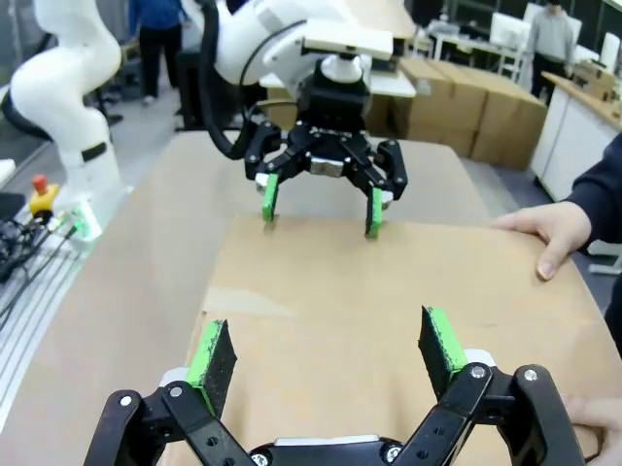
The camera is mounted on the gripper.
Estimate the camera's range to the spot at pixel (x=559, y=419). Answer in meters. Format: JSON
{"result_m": 0.065}
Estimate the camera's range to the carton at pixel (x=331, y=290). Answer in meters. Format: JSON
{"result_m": 0.259}
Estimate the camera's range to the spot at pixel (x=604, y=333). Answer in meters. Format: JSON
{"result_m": 0.223}
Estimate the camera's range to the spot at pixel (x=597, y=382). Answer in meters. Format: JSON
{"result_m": 0.188}
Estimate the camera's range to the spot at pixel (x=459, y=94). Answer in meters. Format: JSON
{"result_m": 2.147}
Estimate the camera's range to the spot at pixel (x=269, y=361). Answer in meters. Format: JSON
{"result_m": 0.212}
